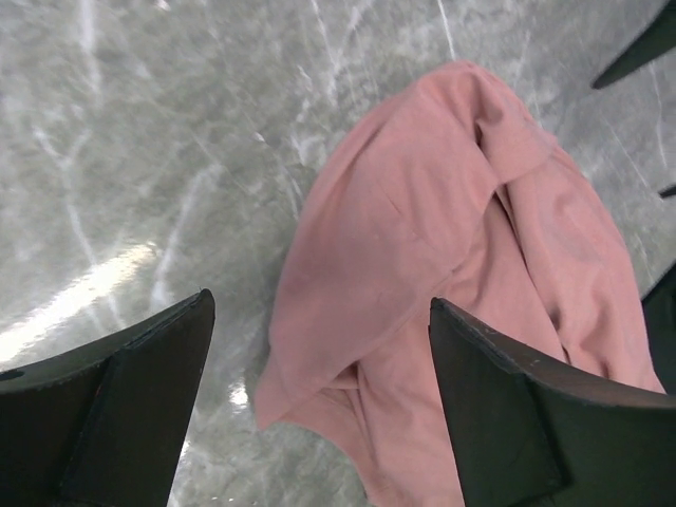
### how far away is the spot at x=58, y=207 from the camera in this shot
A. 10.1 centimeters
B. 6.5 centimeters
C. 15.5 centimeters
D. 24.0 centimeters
D

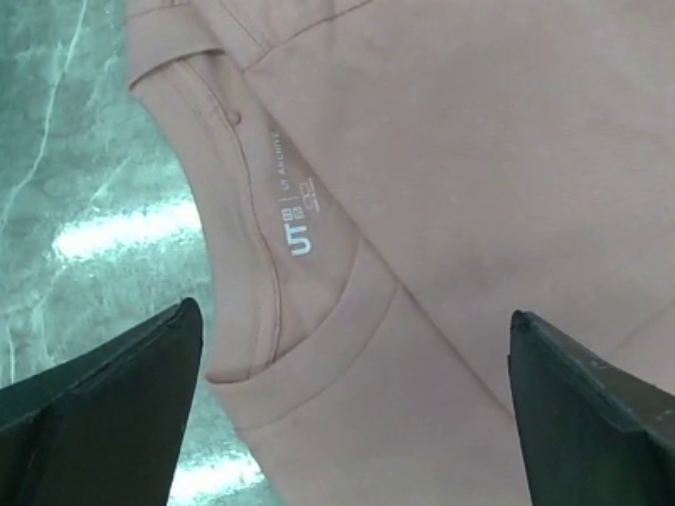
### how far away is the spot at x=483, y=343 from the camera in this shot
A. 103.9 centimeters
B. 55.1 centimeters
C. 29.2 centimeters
C

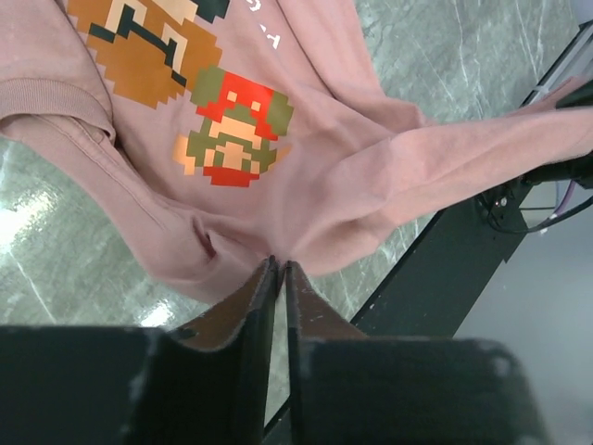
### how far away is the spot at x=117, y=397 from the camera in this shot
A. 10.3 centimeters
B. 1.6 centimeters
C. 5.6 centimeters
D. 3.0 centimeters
D

